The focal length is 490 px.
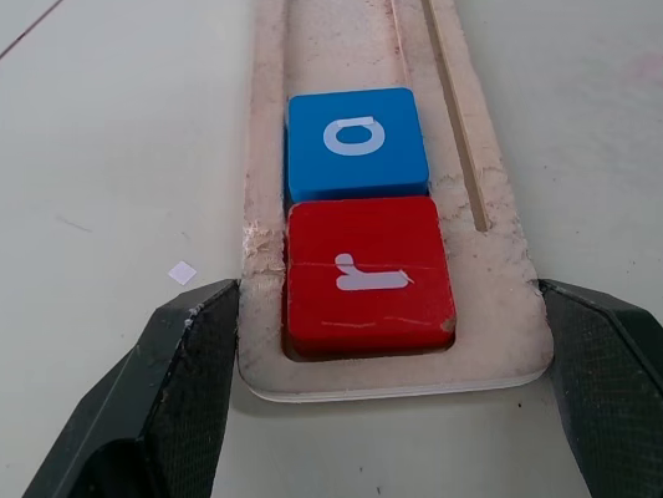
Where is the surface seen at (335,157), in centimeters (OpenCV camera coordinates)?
(0.1, -1.9, 10.5)

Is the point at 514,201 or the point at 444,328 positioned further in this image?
the point at 514,201

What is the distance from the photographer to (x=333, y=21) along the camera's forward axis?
140mm

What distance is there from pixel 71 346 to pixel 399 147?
3.08 inches

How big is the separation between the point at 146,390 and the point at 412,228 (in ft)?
0.18

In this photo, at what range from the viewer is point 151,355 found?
0.222ft

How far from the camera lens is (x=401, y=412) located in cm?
8.8

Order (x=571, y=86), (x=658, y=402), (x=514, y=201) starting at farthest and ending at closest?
(x=571, y=86), (x=514, y=201), (x=658, y=402)

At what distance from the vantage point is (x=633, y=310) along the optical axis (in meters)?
0.07

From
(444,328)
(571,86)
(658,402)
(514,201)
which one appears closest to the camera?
(658,402)

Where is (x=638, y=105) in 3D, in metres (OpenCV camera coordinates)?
(0.078, -0.036, 0.120)

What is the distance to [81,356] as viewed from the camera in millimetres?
93

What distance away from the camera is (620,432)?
2.67 inches

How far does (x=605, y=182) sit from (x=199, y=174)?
93 mm

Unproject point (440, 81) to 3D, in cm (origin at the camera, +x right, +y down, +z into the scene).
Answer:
(2.8, -4.3, 12.4)

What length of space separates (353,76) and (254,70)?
0.084 feet

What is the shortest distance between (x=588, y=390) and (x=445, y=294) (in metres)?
0.03

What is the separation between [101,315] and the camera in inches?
3.86

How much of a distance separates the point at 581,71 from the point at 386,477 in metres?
0.11

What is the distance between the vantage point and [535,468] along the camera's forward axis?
0.259 ft

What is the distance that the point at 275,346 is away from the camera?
9.2cm

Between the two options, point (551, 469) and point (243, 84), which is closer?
point (551, 469)
